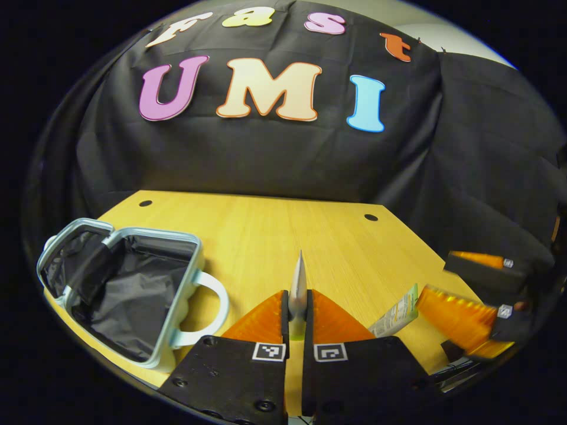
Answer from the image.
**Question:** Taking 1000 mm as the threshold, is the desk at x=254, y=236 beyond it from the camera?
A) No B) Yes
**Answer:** A)

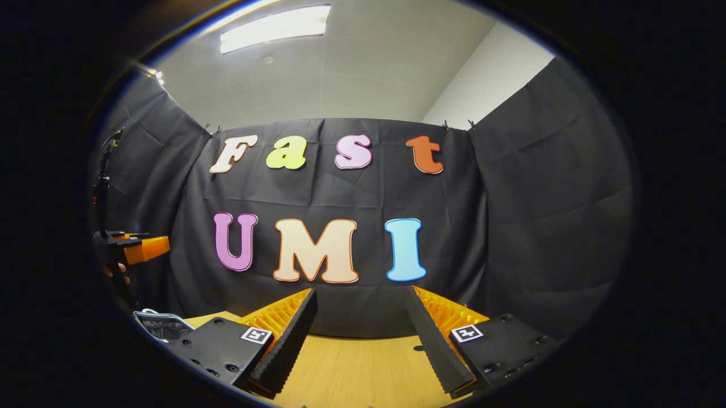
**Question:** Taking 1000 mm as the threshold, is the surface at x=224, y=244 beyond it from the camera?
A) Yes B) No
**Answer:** B)

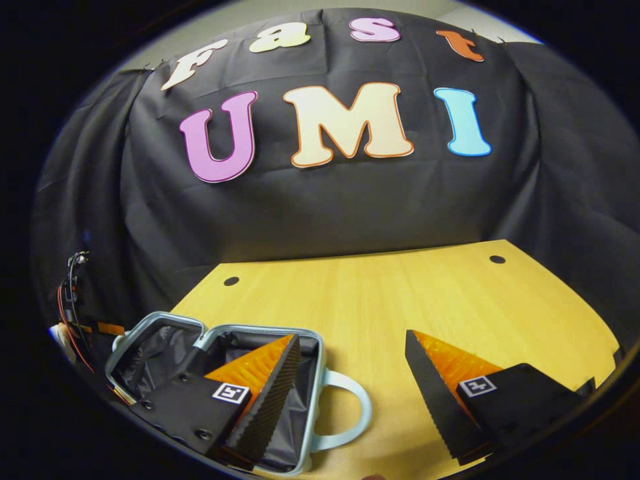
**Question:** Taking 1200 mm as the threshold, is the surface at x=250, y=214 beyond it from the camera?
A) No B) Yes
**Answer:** A)

